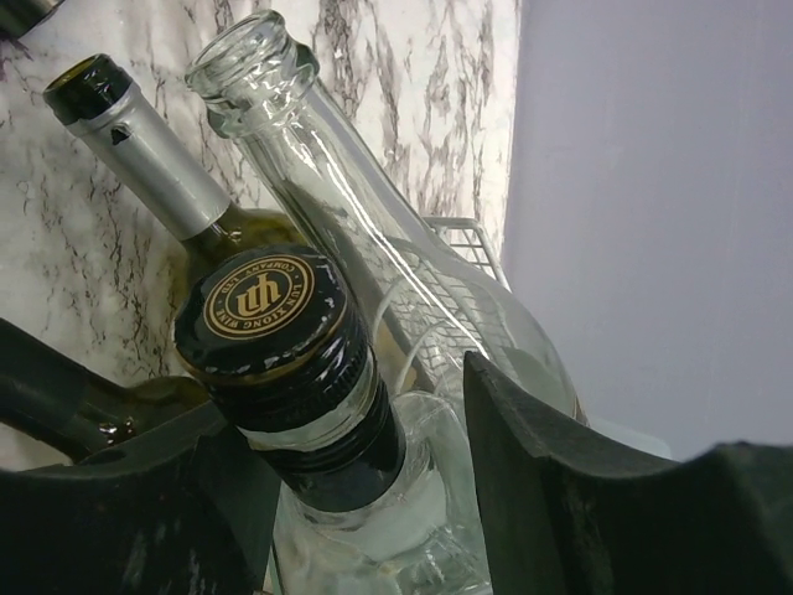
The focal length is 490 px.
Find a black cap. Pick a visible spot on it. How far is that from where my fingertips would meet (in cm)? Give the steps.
Where the fingertips would meet: pixel (381, 365), depth ≈ 14.9 cm
Black cap: pixel (94, 83), depth ≈ 16.4 cm
Ahead = object depth - fingertip depth = 16.4 - 14.9 = 1.5 cm
Right of the fingertips ≈ -9.9 cm
Down from the fingertips ≈ -9.4 cm
Straight-line distance = sqrt(ahead^2 + right^2 + down^2) = sqrt(1.5^2 + (-9.9)^2 + (-9.4)^2) = 13.7 cm
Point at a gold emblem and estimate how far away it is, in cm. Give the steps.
Pixel: (265, 291)
Edge pixels: (205, 321), (313, 275)
Size in pixels = sqrt((313 - 205)^2 + (321 - 275)^2) = 117 px
True size ≈ 2.0 cm
Distance from the camera = focal length * true size / size in pixels = 490 * 2.0 / 117 = 8.4 cm
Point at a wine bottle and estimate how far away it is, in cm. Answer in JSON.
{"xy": [56, 402], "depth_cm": 16.5}
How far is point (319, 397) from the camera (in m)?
0.085
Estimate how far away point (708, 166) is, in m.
0.492
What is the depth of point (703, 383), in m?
0.510
